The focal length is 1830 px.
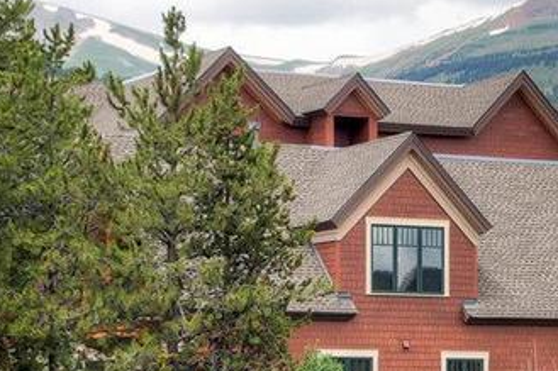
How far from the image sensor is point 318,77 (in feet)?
183

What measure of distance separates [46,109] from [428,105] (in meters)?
24.4

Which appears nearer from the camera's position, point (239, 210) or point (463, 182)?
point (239, 210)

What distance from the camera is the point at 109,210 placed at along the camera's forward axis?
30238 millimetres

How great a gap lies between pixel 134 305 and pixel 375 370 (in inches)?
467

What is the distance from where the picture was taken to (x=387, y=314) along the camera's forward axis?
126 ft

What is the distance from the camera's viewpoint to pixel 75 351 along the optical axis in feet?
98.7

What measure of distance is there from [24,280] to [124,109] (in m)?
4.17

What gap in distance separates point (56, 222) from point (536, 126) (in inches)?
1046

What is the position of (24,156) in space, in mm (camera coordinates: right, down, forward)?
(-4323, -485, 31663)

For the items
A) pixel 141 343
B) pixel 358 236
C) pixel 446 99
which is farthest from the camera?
pixel 446 99

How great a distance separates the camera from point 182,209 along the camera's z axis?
90.3 feet

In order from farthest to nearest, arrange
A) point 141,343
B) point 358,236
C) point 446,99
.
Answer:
point 446,99, point 358,236, point 141,343

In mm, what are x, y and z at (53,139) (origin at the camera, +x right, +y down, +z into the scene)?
(-3853, -779, 31809)

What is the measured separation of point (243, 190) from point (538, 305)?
1390 cm

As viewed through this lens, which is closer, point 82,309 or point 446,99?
point 82,309

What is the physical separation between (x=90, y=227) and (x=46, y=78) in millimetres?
3642

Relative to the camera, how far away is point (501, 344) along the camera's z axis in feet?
129

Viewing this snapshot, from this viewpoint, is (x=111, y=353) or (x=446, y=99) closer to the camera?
(x=111, y=353)

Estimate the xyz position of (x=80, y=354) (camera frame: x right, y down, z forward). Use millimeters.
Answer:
(-3217, 2759, 29990)

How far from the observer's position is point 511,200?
4377 cm

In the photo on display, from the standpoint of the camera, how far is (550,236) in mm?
42305

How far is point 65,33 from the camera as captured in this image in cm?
3682
